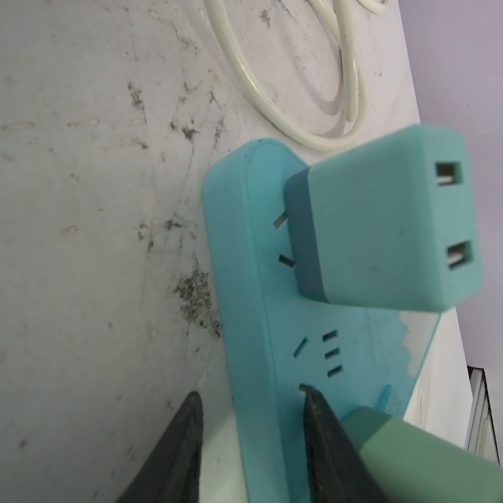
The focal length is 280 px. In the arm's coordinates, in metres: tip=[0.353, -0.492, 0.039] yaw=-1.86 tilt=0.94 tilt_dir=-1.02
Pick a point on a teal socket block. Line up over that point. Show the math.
Teal socket block: at (378, 206)
Going straight down, the gripper lands at: (253, 411)
Gap right in the image: about -0.004 m
Gap up in the image: about 0.054 m
Image right, in the arm's axes = (cos(yaw), sin(yaw)) = (cos(-1.86), sin(-1.86)) = (-0.285, -0.958)
Image up, in the arm's axes = (-sin(yaw), cos(yaw)) = (0.958, -0.285)
Move = gap right * image right + gap up * image up = -0.004 * (-0.285, -0.958) + 0.054 * (0.958, -0.285) = (0.053, -0.012) m
New position = tip + move = (0.353, -0.492) + (0.053, -0.012) = (0.406, -0.504) m
Length of the move = sqrt(0.053^2 + (-0.012)^2) = 0.054 m
Lined up before moving (within 0.02 m)? 0.054 >= 0.02, so no
